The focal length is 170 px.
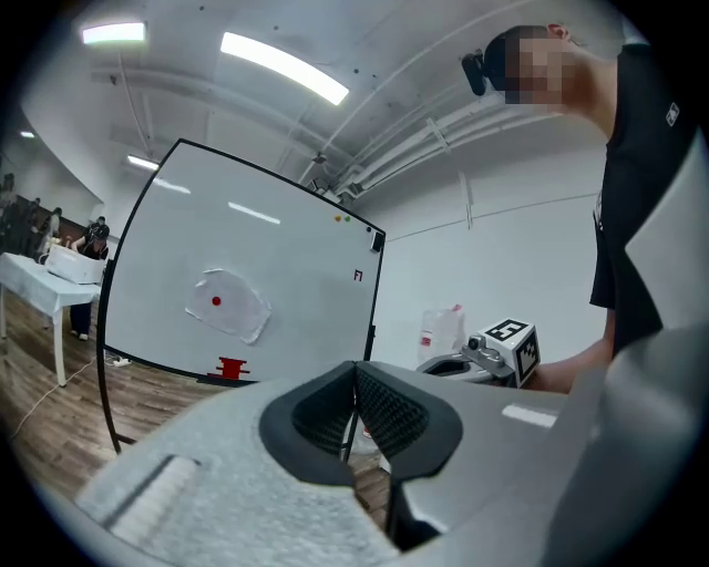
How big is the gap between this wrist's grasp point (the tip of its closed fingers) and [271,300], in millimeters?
646

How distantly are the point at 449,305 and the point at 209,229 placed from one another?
1.604 meters

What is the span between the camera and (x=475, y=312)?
1.099 m

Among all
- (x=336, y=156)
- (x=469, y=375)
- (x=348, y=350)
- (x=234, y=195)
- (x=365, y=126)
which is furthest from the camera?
(x=336, y=156)

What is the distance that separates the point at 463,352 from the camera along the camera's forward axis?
227 millimetres

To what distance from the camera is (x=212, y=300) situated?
0.514 m

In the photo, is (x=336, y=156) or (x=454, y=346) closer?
(x=454, y=346)

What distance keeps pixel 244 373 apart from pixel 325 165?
10.055ft

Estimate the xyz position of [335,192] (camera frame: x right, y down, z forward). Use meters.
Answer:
(-0.351, -1.559, 2.693)

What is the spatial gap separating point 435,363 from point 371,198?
2878 mm

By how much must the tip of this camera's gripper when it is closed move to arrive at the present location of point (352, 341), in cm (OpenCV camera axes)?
(-2.1, 26.8, 75.1)

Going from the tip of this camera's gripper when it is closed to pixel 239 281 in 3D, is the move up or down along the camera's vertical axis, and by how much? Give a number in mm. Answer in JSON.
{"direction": "up", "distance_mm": 52}

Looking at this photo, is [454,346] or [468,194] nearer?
[454,346]

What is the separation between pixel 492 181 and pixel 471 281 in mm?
1036

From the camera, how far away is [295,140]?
209.1cm

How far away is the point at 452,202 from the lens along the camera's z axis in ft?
4.875

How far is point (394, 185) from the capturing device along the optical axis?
228.4 centimetres

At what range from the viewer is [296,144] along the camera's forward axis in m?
2.087

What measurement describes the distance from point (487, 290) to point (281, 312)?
137.4cm

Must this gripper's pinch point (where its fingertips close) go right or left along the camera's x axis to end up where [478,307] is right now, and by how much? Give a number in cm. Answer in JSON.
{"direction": "right", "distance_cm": 92.4}

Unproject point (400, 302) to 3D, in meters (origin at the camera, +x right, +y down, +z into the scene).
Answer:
(0.461, 0.218, 1.667)

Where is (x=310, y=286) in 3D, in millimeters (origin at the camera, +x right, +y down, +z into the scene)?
(-206, 22, 756)

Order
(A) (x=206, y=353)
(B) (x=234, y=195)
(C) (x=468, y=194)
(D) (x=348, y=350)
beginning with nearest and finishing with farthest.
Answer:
(A) (x=206, y=353) < (B) (x=234, y=195) < (D) (x=348, y=350) < (C) (x=468, y=194)

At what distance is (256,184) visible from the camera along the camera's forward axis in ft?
2.063

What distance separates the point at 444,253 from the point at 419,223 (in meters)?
0.521

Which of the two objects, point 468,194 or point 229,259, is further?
point 468,194

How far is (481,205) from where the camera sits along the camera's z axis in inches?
49.11
